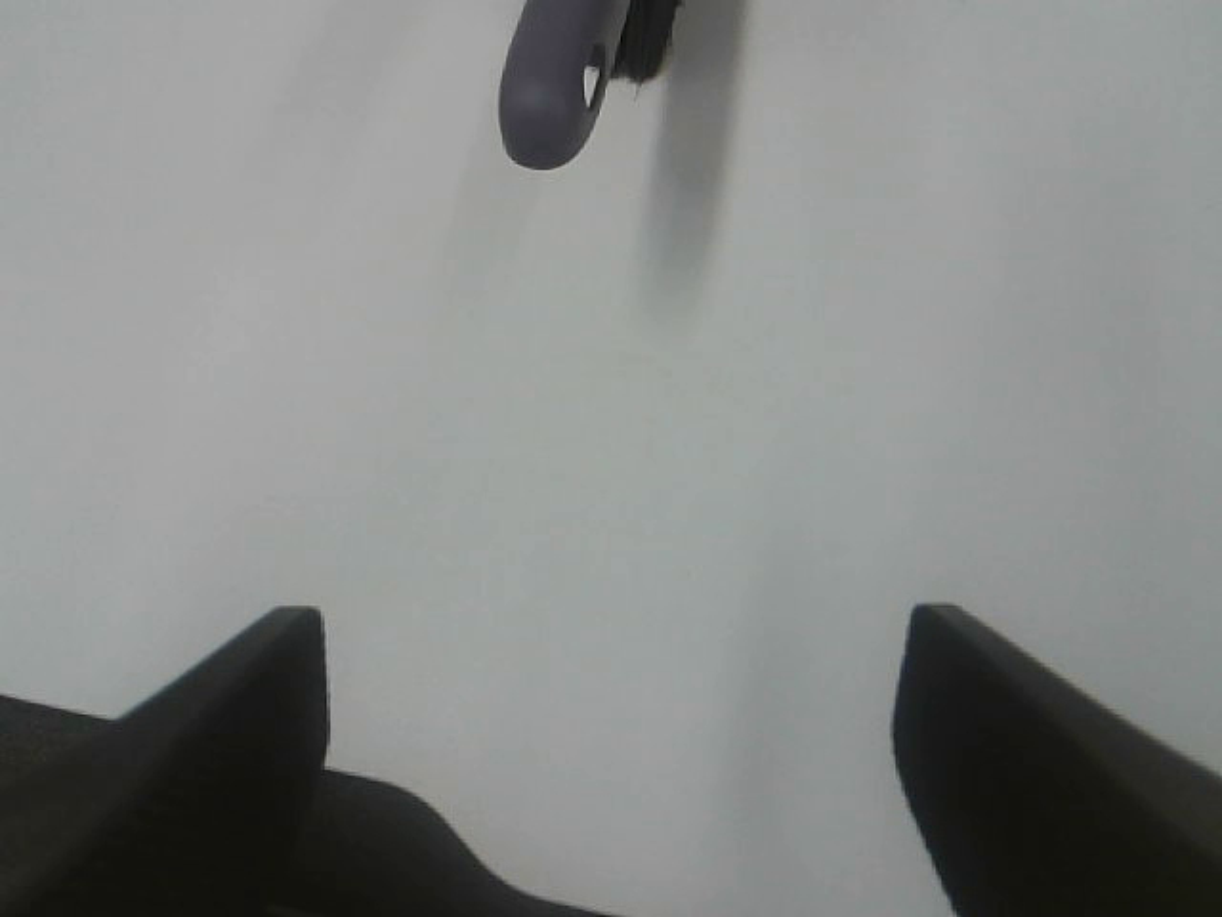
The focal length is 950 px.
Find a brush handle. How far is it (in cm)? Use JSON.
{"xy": [566, 37], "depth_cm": 27.1}
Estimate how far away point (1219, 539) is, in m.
0.357
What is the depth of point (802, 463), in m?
0.372
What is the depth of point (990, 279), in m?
0.394
